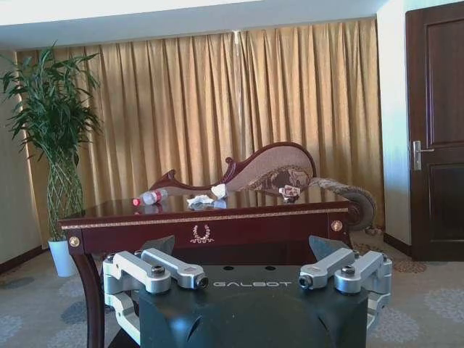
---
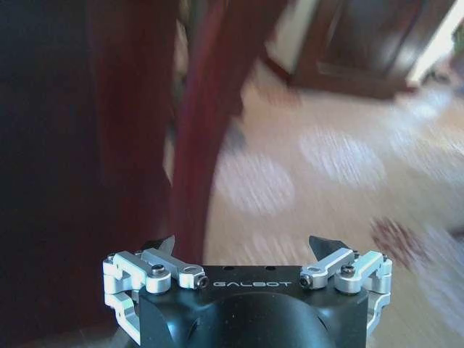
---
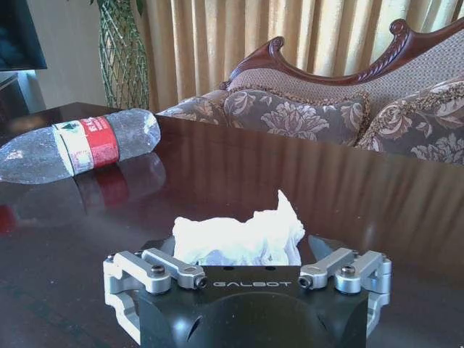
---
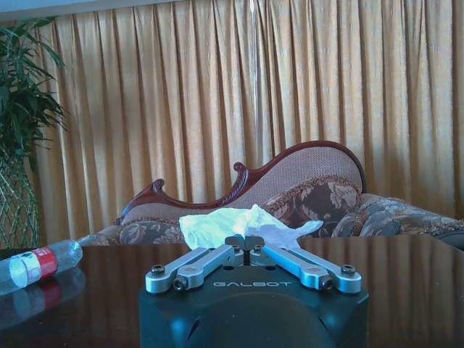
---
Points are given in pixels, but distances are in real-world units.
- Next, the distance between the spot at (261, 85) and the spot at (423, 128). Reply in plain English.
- That's roughly 1.39 m.
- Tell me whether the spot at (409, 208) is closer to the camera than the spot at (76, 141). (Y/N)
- Y
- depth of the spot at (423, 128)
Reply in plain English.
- Depth: 2.34 m.
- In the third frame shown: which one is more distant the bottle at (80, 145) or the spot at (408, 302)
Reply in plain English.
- The bottle at (80, 145) is the farther one.
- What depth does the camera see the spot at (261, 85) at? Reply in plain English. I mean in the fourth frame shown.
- Maybe 2.39 m.
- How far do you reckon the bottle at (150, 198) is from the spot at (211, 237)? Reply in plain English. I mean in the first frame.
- approx 0.38 m
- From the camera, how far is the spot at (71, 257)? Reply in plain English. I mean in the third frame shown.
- Depth: 0.23 m.
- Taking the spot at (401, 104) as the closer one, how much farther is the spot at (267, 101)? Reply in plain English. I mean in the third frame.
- Around 0.25 m deeper.
